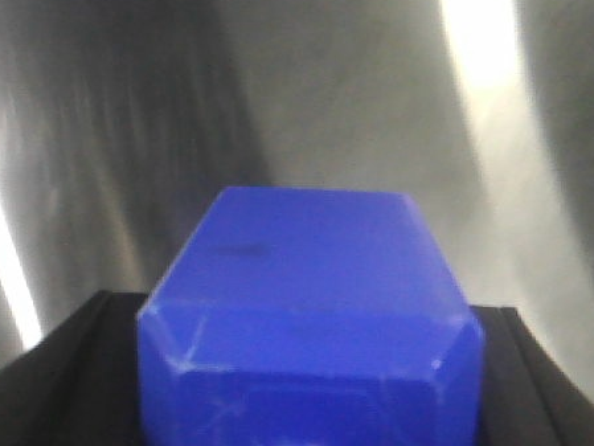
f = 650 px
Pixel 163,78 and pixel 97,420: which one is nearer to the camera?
Pixel 97,420.
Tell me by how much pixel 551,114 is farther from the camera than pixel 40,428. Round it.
About 20 centimeters.
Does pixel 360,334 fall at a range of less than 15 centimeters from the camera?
Yes.
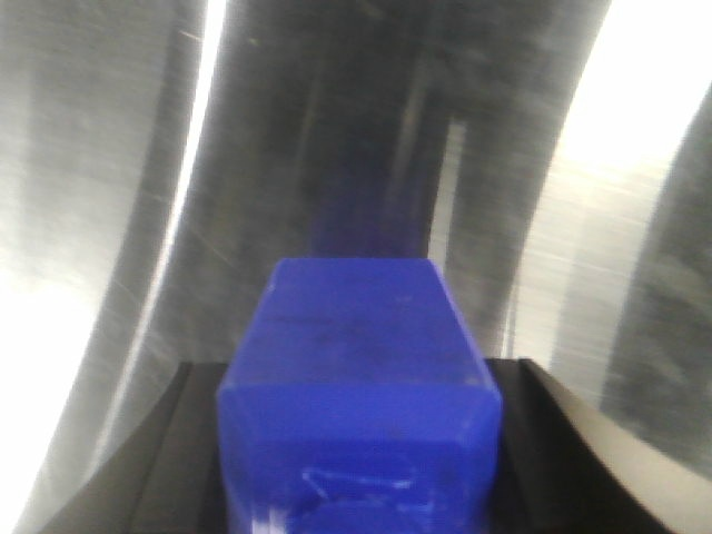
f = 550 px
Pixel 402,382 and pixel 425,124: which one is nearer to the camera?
Pixel 402,382.
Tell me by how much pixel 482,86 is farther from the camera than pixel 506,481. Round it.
About 9 centimeters.
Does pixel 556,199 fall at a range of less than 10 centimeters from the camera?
No.
